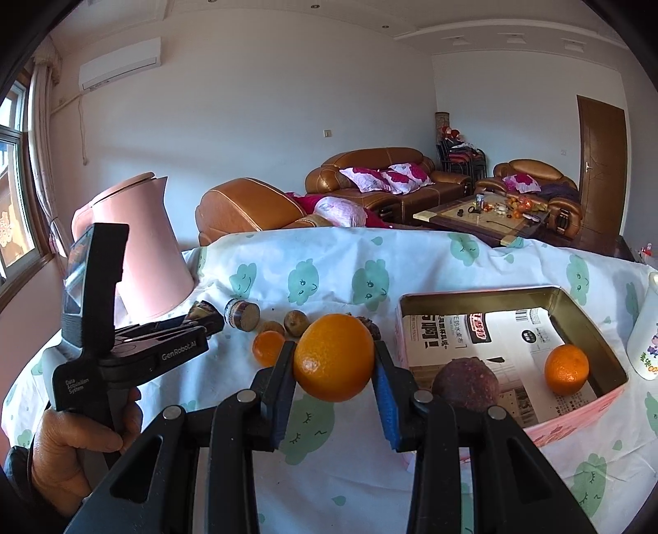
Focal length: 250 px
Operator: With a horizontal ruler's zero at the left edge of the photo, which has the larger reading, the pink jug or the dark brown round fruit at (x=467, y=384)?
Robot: The dark brown round fruit.
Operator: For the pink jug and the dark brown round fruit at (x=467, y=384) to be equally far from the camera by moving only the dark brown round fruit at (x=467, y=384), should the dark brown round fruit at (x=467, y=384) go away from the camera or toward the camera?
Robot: Away from the camera.
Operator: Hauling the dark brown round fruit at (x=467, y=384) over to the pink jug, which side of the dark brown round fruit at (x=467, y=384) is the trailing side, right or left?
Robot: Right.
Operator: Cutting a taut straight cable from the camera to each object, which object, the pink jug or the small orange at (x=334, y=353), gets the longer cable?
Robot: The pink jug.
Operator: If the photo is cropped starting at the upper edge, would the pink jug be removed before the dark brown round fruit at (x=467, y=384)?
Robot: Yes.
